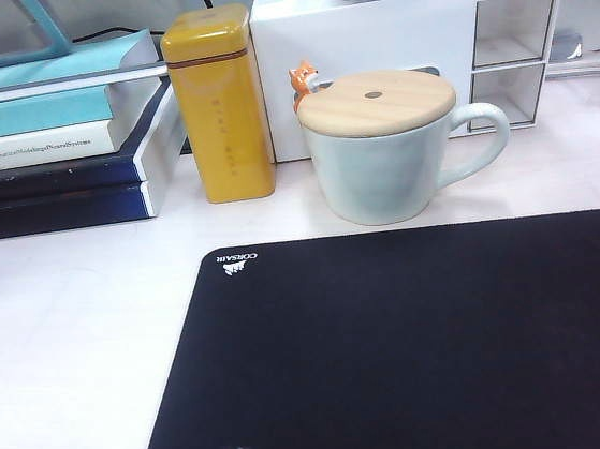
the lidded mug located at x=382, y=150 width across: 13 centimeters
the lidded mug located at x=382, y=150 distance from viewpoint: 29 centimeters
